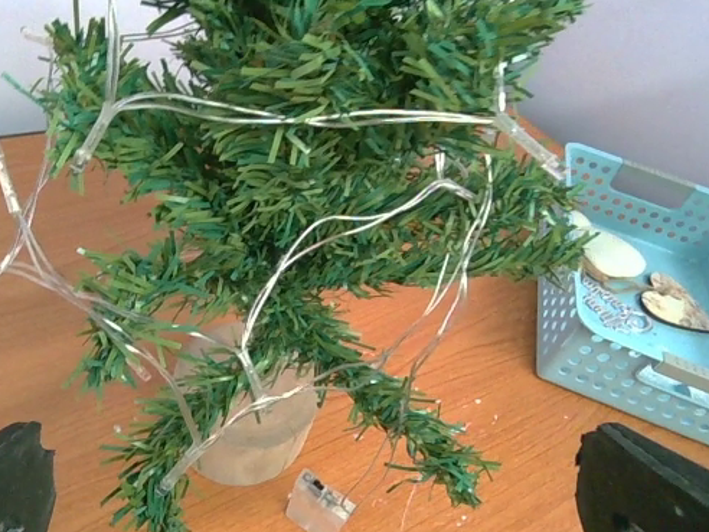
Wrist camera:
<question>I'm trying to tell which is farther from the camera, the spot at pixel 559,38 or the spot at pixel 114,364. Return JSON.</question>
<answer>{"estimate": "spot at pixel 559,38"}</answer>
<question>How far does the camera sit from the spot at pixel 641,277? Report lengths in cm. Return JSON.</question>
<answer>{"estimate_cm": 62.8}</answer>
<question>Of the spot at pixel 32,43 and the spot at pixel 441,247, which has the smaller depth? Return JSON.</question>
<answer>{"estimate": "spot at pixel 441,247"}</answer>
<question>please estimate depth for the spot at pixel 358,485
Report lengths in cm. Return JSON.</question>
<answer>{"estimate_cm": 37.8}</answer>
